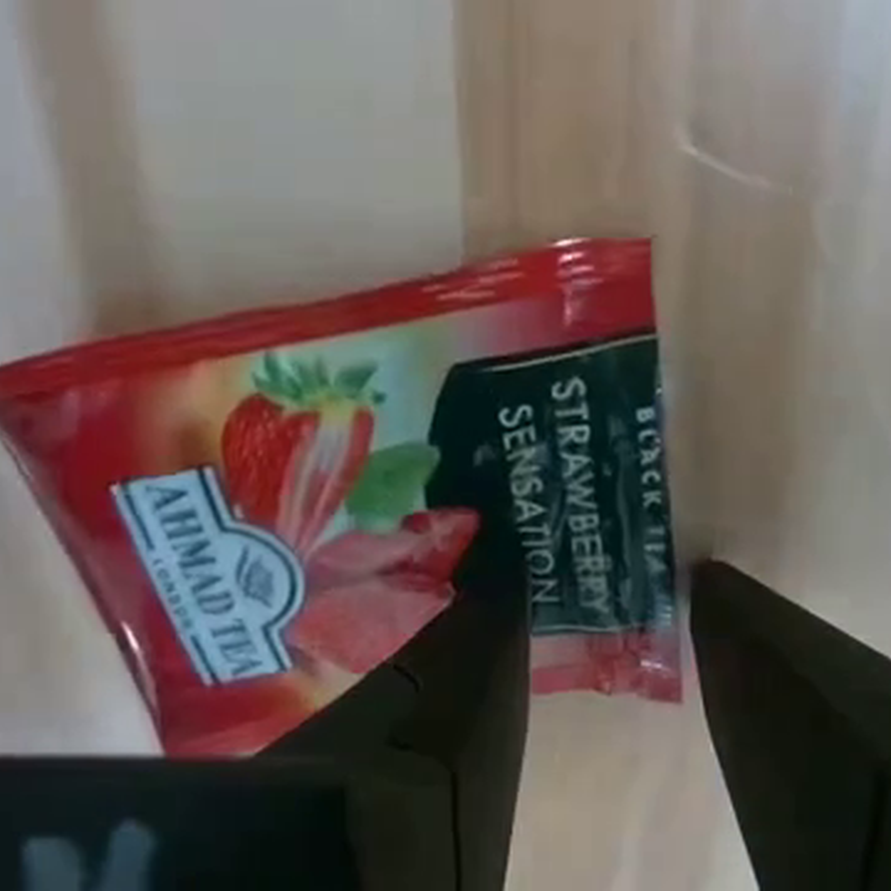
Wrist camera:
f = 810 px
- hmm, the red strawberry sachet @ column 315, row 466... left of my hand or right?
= left
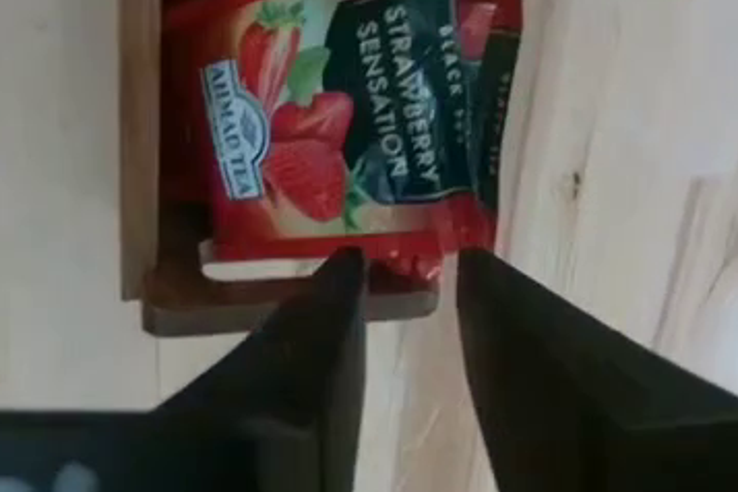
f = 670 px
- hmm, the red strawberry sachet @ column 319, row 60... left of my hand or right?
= left
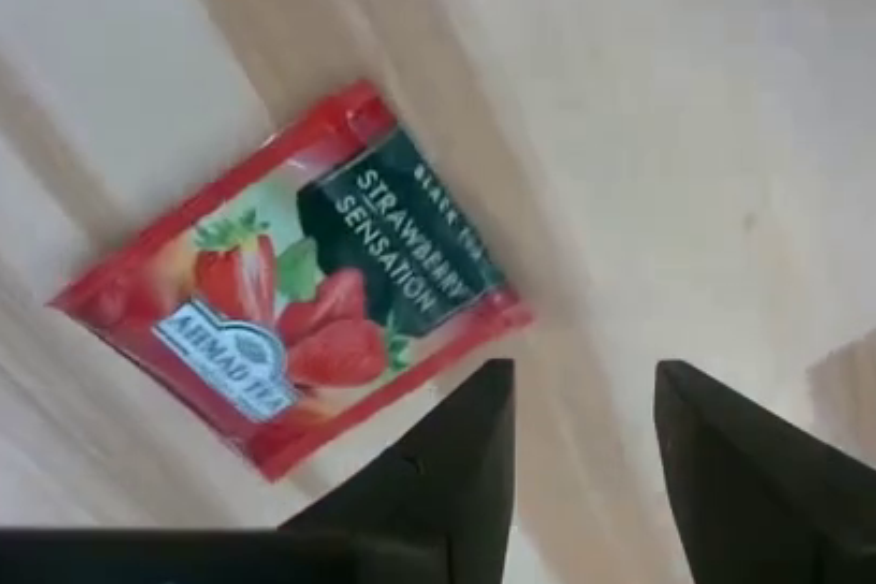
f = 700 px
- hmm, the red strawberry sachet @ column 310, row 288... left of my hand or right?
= left
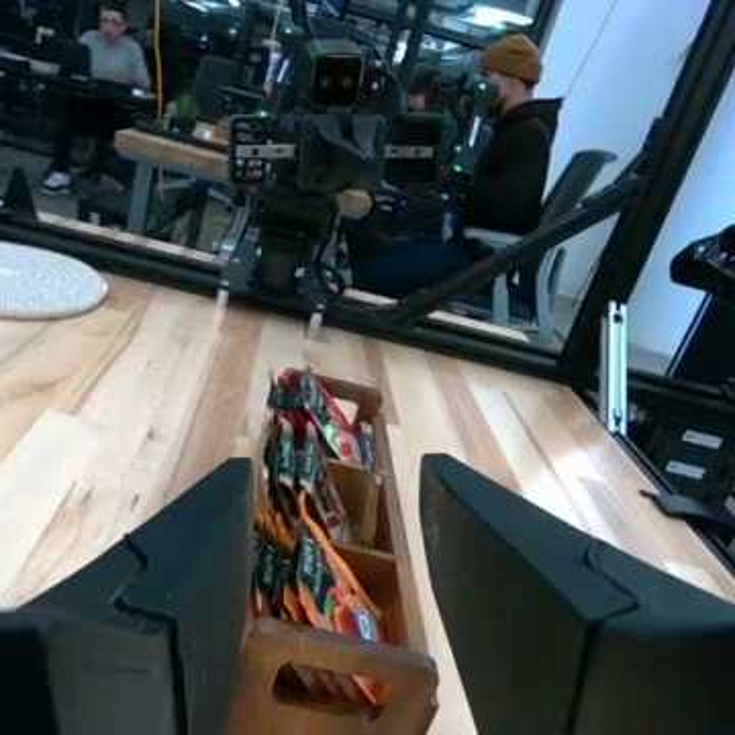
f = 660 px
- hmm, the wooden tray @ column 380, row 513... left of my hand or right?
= right
